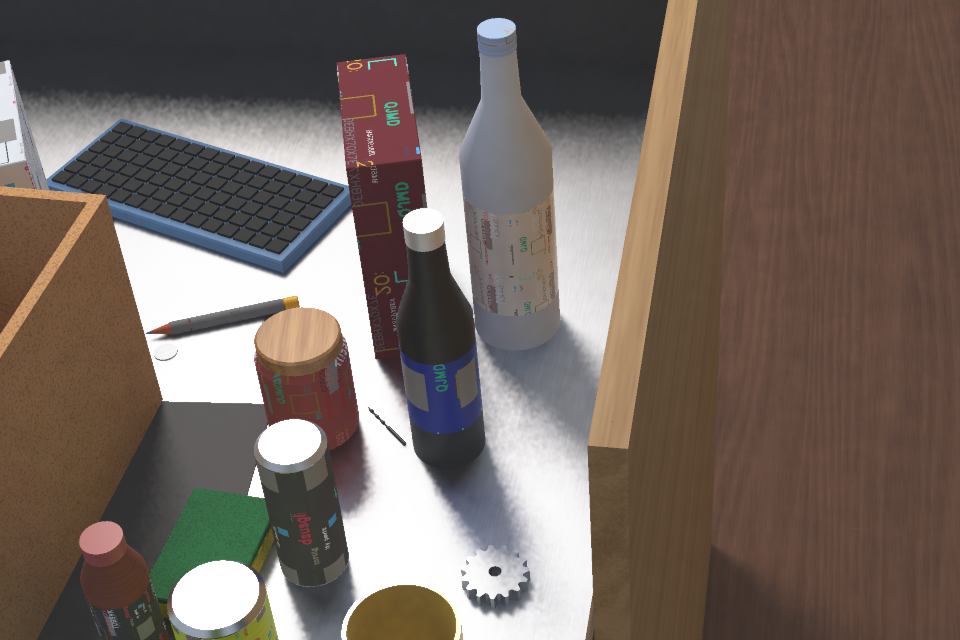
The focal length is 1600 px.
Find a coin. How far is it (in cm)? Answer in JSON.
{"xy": [165, 352], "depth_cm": 142.6}
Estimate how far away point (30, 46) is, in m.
1.85
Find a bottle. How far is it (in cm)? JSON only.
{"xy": [118, 586], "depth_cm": 110.7}
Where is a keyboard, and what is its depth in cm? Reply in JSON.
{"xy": [205, 193], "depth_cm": 157.8}
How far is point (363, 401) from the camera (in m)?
1.36
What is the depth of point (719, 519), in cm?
228.7
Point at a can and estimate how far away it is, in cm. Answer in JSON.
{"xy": [302, 502], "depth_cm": 114.8}
